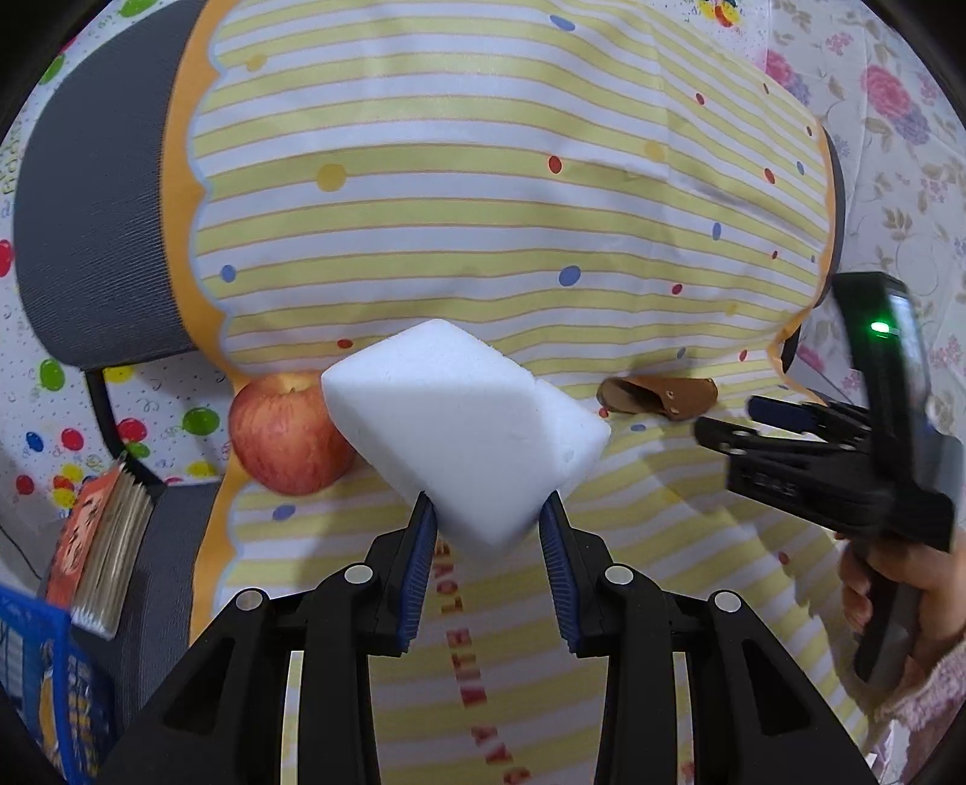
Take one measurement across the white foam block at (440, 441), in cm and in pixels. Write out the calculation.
Physical size ~ 5.9 cm
Edge pixels: (398, 492), (510, 359)
Apparent size = sqrt((510 - 398)**2 + (492 - 359)**2) = 174 px
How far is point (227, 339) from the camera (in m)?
0.175
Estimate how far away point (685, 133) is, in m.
0.166
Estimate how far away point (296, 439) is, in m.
0.171
